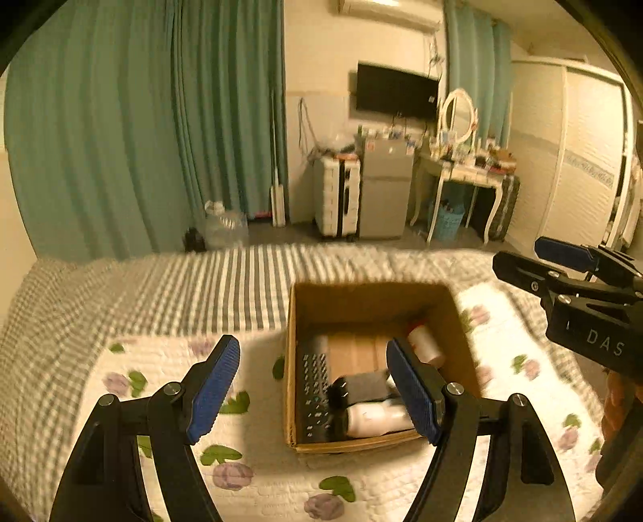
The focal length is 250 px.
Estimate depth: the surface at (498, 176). The surface at (498, 176) sits about 60.2 in away.
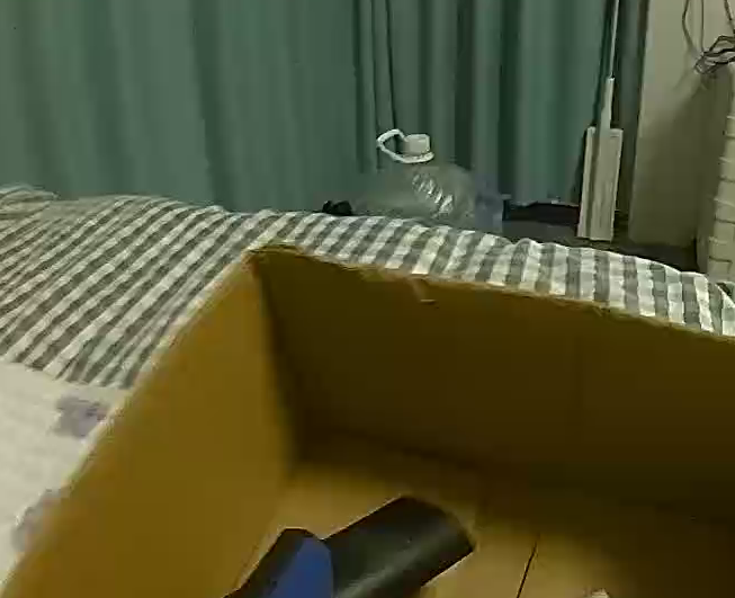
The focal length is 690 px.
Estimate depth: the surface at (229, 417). The surface at (229, 417) sits about 10.4 in away.
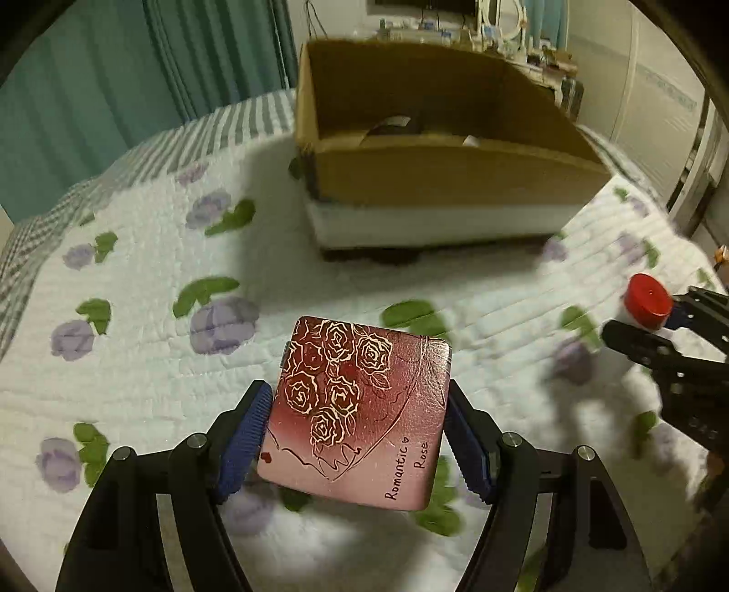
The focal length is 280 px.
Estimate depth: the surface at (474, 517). The surface at (474, 517) sits about 4.4 in away.
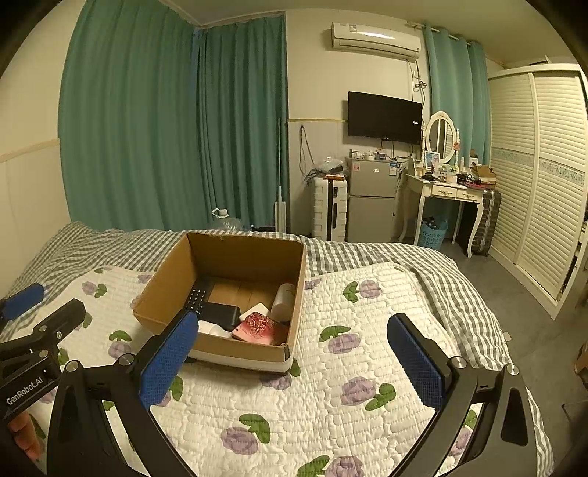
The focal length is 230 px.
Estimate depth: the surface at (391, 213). The surface at (391, 213) sits about 71.0 in away.
